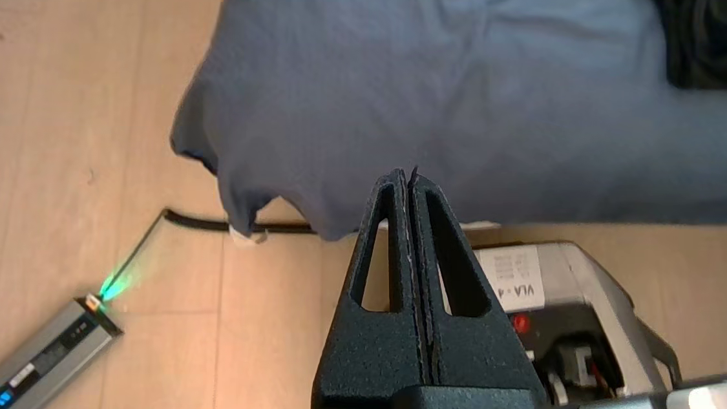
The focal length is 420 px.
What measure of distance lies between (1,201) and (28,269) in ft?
0.47

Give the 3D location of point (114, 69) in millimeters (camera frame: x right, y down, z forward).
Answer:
(-525, -285, 877)

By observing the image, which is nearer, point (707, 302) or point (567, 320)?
point (567, 320)

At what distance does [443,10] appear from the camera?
34.8cm

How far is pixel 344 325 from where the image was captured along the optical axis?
0.08 meters

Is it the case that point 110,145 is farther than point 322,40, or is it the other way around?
point 110,145

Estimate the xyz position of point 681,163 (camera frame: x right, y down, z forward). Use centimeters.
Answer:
(31.4, -4.0, 40.5)

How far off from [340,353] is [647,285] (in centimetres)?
111.5

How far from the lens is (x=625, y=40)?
0.37 metres

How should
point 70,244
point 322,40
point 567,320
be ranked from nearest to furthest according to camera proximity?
point 322,40 → point 567,320 → point 70,244

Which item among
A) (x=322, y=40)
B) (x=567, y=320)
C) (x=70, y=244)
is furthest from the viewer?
(x=70, y=244)

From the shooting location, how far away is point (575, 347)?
713 mm

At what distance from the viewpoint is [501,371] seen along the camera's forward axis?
7.4 cm

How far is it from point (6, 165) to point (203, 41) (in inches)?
18.03

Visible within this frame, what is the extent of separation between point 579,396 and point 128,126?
3.290ft

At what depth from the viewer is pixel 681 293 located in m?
0.96

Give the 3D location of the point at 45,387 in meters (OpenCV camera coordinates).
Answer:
(-0.580, 0.334, 0.769)

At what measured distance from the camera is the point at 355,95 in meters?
0.35

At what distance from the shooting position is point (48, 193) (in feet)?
2.69

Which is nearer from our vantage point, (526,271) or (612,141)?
(612,141)

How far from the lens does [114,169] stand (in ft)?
2.78

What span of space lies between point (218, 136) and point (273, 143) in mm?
58
